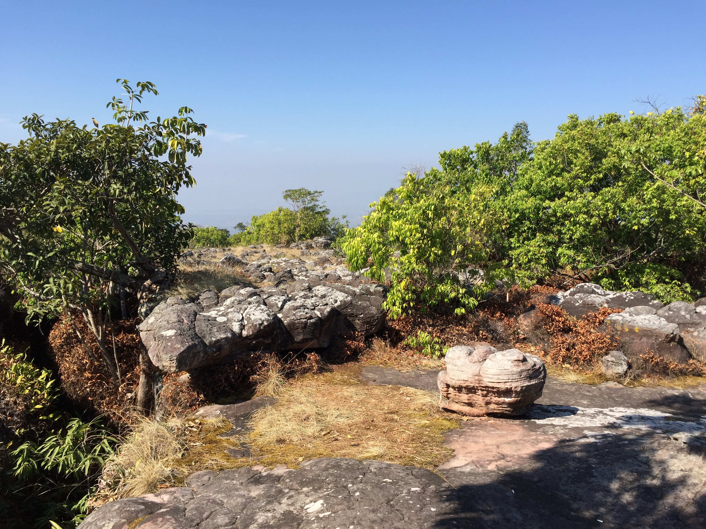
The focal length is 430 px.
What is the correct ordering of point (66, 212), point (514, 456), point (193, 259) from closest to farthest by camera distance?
point (514, 456) < point (66, 212) < point (193, 259)

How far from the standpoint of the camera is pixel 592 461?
469 cm

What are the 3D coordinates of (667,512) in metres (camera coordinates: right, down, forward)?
(2.70, 2.12, 3.72)

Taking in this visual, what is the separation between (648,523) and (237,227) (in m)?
53.4

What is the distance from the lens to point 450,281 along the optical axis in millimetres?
10711

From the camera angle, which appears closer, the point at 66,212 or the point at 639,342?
the point at 66,212

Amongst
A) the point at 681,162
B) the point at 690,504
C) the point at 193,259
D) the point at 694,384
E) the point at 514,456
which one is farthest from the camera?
the point at 193,259

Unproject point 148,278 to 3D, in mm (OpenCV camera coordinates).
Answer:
(-4608, 319, 9766)

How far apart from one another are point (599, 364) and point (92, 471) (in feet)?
32.5

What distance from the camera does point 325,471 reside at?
4.71m

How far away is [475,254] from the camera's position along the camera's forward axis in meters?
10.8

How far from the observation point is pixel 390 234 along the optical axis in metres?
10.2

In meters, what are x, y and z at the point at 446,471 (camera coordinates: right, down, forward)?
(1.02, 2.25, 4.70)

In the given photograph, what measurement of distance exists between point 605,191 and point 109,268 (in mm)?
14404

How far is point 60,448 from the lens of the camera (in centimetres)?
644

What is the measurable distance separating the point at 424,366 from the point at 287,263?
1093cm

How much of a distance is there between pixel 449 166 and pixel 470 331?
10.1m

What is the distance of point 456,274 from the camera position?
36.0ft

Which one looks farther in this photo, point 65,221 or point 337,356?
point 337,356

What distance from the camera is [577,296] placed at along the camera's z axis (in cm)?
1250

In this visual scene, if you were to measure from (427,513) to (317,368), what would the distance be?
17.4ft

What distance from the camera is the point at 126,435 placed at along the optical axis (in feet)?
24.4

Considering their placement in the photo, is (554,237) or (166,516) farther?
(554,237)
